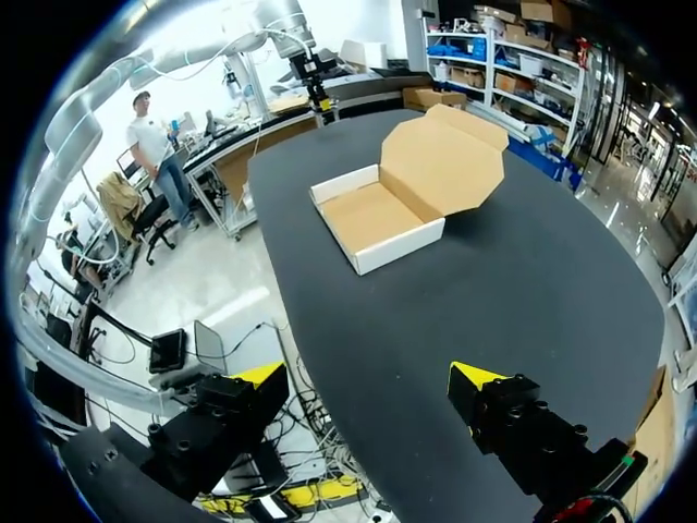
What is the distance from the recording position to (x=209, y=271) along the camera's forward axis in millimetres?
1445

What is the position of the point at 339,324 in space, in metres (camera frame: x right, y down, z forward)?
(-0.032, 0.057, 0.283)

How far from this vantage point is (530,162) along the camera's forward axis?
5.459ft

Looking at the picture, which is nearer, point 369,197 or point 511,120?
point 369,197

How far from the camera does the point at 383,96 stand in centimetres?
178.1

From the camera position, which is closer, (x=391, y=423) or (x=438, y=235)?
(x=391, y=423)

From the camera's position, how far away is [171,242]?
6.019 ft

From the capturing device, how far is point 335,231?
337 millimetres

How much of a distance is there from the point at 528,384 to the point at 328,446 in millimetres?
904

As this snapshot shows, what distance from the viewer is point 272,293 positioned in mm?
1243

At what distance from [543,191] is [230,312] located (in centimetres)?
154.2

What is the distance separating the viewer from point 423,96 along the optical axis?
1.59 metres

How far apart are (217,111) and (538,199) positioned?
3.09m

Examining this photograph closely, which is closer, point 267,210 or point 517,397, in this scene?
point 517,397

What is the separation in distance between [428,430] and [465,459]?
0.06 m

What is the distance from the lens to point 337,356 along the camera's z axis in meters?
0.26

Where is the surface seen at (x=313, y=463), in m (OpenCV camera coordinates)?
(-0.202, 0.719, 0.662)

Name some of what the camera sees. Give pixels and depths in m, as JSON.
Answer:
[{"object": "box", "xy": [375, 217], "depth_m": 0.381}]
